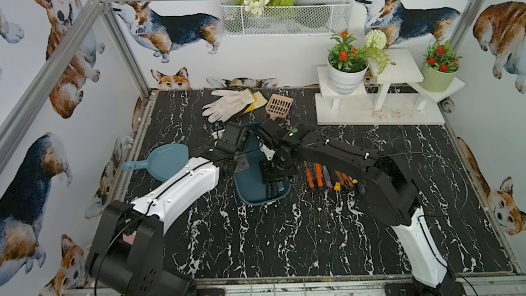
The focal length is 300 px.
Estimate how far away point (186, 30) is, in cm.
106.6
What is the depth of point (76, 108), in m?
0.829
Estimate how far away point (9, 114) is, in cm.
61.7
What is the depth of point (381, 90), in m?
1.074
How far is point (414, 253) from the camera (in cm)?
62.3
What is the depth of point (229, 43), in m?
1.113
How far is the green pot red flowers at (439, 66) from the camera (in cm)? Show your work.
Edge pixels: (433, 90), (445, 41)
Real size ~ 16.5 cm
Size in pixels = sqrt((445 - 433)**2 + (90 - 41)**2) = 50 px
Distance = focal length * real size / size in pixels = 300 * 16.5 / 50 = 99.0 cm
